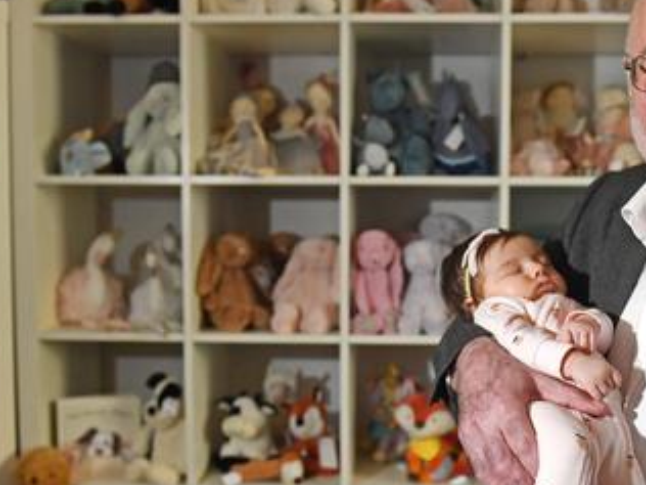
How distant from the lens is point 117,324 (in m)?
1.98

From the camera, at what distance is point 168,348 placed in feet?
7.41

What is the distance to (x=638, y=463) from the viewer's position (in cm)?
98

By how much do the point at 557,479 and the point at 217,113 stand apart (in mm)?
1476

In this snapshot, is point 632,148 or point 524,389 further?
point 632,148

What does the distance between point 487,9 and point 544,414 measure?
1303mm

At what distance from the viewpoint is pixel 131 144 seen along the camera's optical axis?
1.97m

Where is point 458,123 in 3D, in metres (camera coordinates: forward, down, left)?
(1.86, -0.32, -0.37)

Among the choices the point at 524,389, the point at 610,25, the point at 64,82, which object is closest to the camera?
the point at 524,389

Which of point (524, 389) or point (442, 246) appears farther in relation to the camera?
point (442, 246)

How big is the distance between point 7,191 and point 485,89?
1.37 metres

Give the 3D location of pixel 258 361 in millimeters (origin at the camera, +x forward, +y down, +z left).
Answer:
(2267, 373, 196)

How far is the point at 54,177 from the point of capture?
1919mm

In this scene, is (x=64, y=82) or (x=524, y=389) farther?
(x=64, y=82)

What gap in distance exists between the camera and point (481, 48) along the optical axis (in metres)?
1.98

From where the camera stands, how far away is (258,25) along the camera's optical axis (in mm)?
1828

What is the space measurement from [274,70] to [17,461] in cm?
131

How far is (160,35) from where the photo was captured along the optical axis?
6.48 ft

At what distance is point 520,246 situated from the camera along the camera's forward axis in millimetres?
1230

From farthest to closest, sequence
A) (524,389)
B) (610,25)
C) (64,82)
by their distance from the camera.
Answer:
(64,82) → (610,25) → (524,389)

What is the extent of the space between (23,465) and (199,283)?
0.62 metres

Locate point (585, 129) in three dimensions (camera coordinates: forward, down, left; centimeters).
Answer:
(193, -32, -76)

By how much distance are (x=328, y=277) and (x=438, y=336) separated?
36 cm
